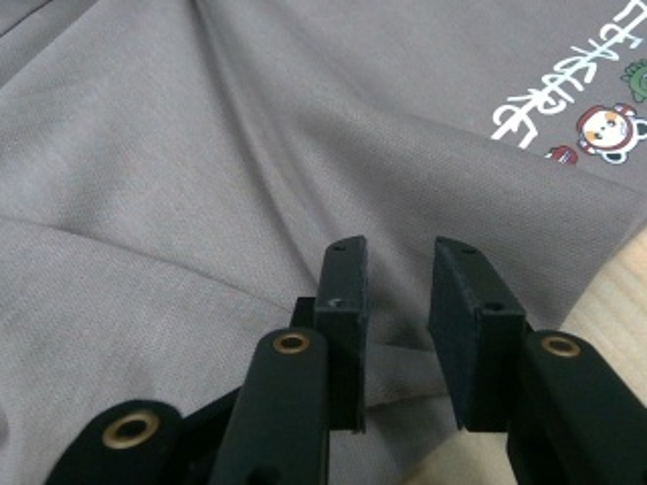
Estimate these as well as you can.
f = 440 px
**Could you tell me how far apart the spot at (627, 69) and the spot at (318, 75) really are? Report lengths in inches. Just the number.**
4.1

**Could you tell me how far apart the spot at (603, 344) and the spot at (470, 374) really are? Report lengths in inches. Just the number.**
2.2

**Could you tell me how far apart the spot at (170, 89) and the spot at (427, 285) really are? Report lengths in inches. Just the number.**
4.1

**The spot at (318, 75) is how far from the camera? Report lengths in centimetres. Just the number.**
13.6

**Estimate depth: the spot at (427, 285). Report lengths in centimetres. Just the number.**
10.0

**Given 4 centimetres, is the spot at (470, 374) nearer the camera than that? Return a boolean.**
false

